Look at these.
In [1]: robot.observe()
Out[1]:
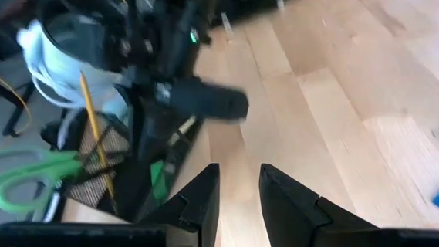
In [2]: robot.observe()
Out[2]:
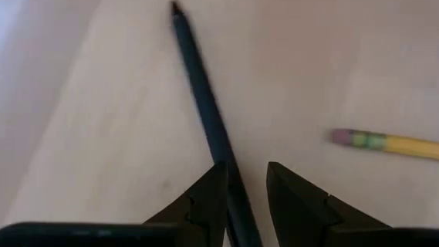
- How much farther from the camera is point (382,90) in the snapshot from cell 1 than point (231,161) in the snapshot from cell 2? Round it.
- 20 centimetres
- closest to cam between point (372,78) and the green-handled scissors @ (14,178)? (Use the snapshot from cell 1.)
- the green-handled scissors @ (14,178)
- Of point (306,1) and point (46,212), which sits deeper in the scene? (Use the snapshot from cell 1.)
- point (306,1)
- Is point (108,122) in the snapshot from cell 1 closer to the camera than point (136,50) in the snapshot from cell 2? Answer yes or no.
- no
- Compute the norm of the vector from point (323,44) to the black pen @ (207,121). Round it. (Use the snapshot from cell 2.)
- 6 centimetres
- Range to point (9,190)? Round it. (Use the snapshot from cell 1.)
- 22 centimetres
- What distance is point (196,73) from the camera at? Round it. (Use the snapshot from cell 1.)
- 45 centimetres
